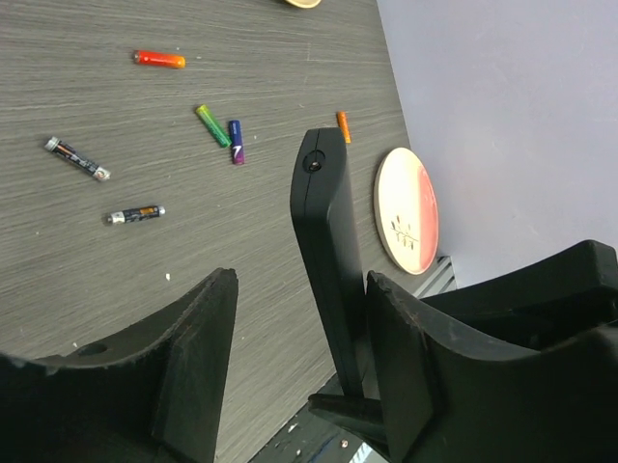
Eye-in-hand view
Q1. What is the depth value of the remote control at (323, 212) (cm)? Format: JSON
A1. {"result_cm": 9.4}

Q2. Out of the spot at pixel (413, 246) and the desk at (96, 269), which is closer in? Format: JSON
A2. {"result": "desk at (96, 269)"}

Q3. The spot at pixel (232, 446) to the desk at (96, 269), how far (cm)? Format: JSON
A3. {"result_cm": 19.7}

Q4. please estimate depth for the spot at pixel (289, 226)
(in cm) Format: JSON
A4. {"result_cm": 42.2}

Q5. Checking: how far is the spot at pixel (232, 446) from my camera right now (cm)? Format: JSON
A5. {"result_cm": 33.6}

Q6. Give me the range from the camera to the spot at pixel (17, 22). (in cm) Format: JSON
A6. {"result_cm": 24.7}

